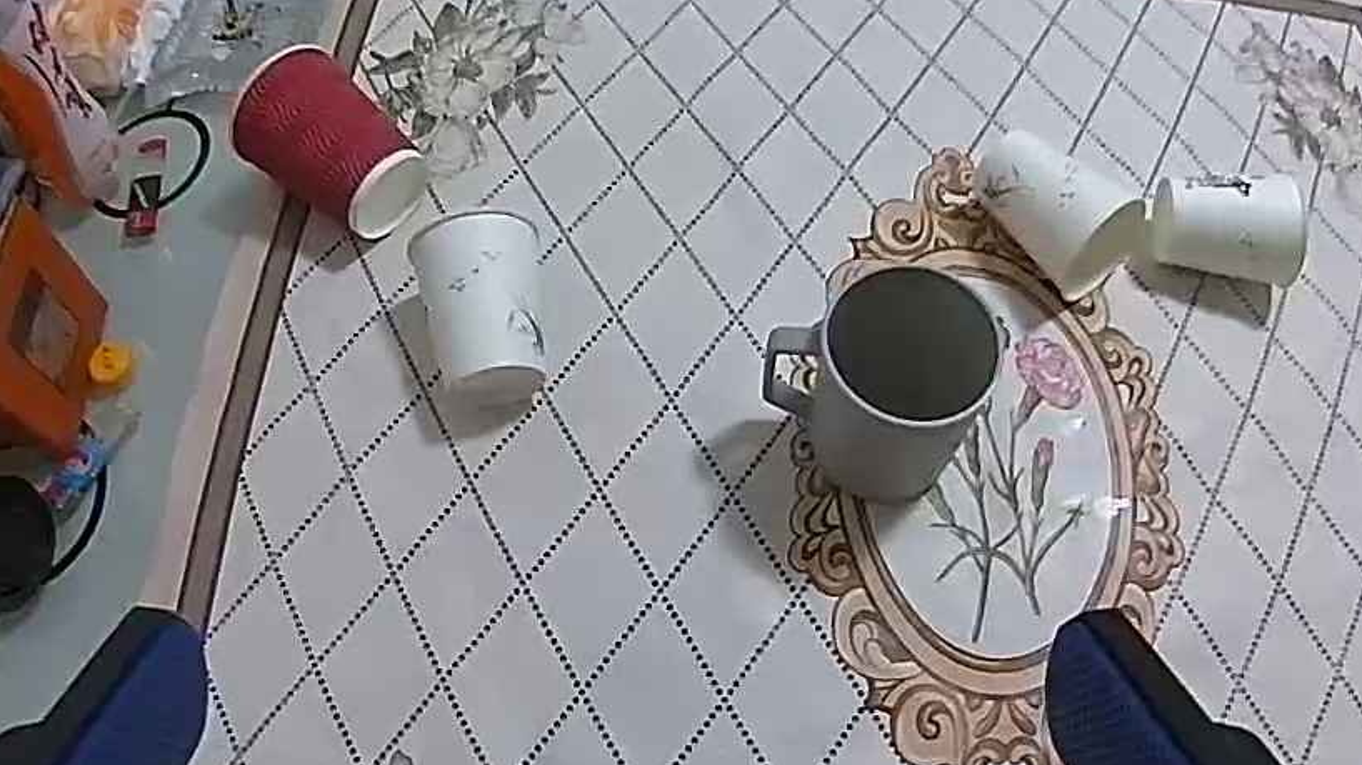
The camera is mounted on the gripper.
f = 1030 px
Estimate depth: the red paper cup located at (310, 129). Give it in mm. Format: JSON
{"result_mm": 574}

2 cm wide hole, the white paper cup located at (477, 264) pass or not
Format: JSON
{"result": false}

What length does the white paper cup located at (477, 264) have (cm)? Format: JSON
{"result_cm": 9.9}

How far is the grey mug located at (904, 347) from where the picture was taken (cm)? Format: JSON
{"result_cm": 47.4}

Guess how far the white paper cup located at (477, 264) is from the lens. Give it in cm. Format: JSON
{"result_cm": 52.3}

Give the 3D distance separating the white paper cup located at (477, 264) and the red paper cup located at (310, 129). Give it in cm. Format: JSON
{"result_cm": 14.5}

